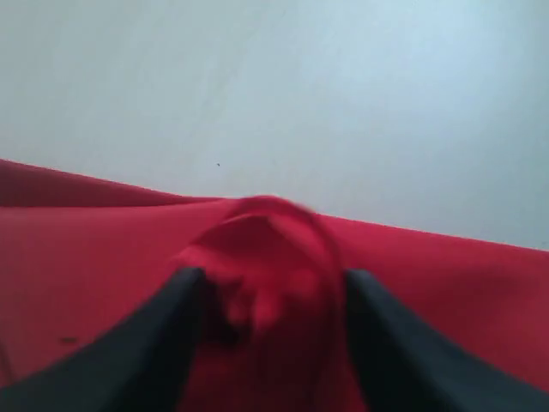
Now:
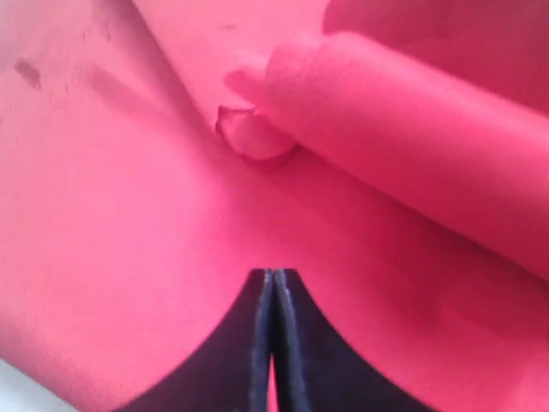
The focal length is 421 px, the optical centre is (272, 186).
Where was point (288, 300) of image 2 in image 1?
on the gripper
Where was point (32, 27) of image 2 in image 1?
out of view
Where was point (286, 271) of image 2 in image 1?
on the gripper
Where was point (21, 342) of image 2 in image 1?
out of view
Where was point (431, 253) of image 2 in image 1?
out of view
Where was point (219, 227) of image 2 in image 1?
out of view
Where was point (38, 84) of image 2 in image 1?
out of view
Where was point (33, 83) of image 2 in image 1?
out of view
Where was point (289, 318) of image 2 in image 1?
on the gripper
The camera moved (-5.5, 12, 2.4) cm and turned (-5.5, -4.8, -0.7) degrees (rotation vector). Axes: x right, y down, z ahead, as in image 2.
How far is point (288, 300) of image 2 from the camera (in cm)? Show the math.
In image 1: it moves with the camera, so can't triangulate
Depth ~ 9.5 cm
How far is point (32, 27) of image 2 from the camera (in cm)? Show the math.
In image 1: out of view, so can't triangulate
Depth ~ 23.5 cm
